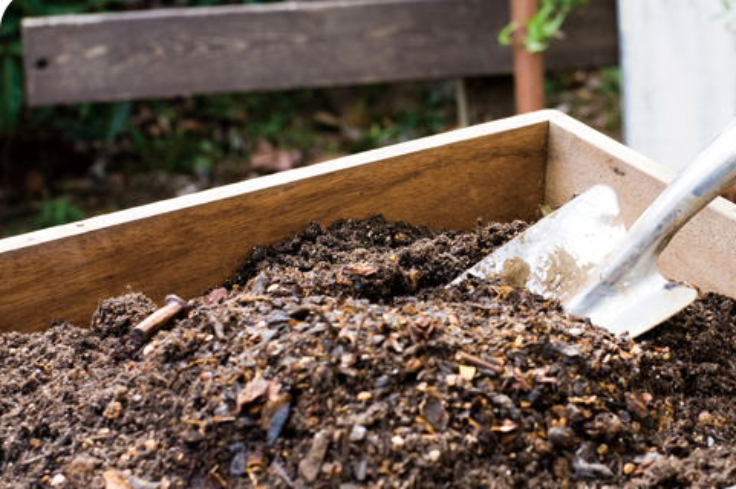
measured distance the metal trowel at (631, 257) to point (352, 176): 17 centimetres.
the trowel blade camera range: 70 centimetres.
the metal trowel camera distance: 66 centimetres.
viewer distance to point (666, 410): 60 centimetres.
